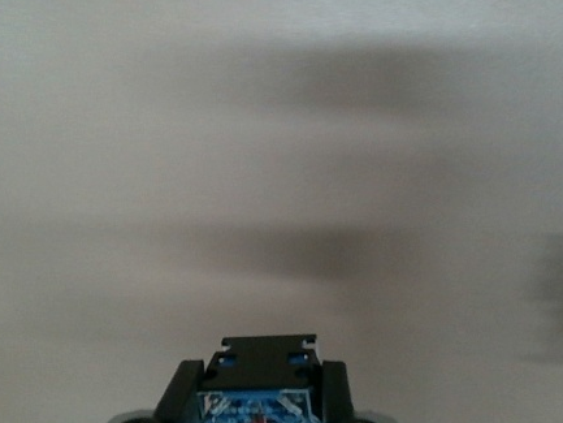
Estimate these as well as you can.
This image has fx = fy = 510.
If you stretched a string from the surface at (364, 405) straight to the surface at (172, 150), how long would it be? 7.7 inches
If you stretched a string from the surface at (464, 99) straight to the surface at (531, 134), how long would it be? 1.5 inches
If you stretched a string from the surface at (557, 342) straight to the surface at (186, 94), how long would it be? 9.7 inches
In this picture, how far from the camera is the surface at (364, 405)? 12.4 inches
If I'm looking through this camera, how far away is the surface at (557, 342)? 10.9 inches
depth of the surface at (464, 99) 9.6 inches
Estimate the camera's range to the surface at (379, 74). 9.8 inches
